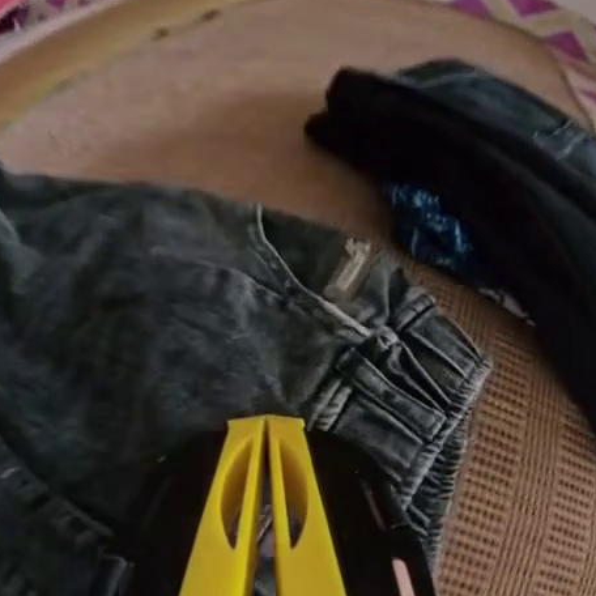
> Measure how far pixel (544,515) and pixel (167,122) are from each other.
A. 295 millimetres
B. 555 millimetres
B
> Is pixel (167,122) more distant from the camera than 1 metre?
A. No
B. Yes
A
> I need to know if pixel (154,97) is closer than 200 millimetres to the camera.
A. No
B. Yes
A
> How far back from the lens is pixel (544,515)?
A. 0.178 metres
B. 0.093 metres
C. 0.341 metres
A
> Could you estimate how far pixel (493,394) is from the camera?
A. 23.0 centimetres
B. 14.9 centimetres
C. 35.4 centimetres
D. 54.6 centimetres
A
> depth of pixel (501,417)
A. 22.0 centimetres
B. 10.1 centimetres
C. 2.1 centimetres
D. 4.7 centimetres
A
